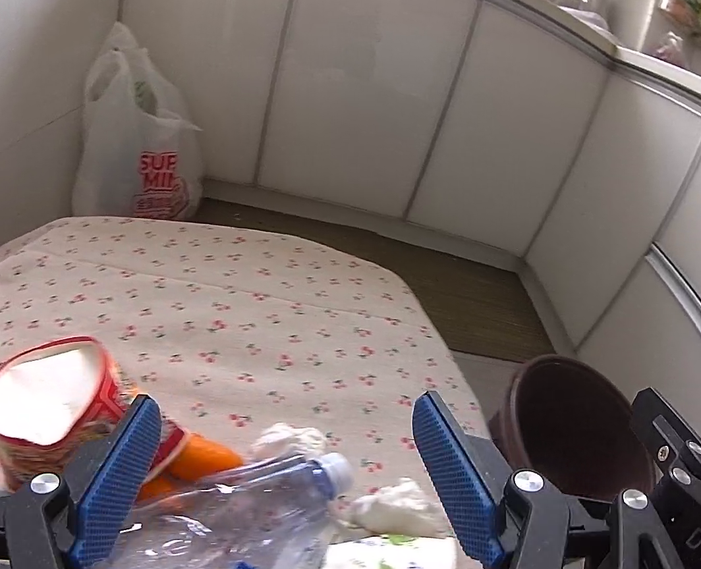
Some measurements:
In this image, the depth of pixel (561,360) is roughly 18.2 inches.
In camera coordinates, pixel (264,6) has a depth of 27.9 inches.
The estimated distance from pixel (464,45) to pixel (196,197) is 28.6 inches.
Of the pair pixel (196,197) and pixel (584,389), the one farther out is pixel (196,197).
